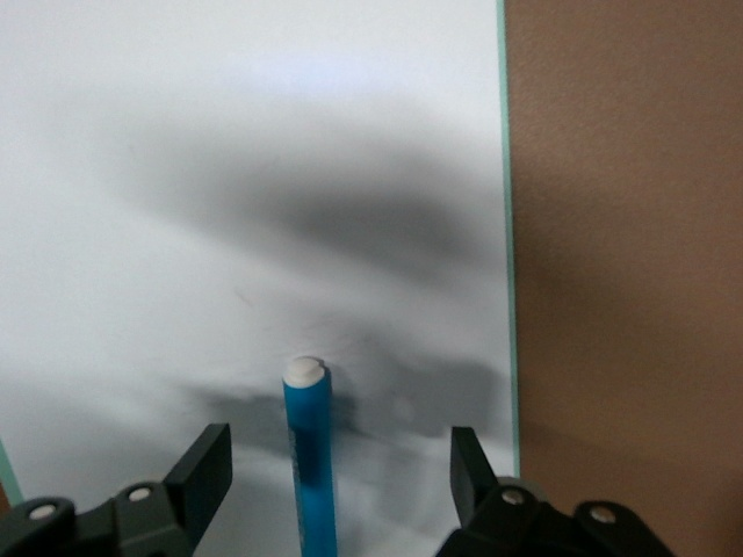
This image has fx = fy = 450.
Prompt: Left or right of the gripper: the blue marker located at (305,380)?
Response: Should be left.

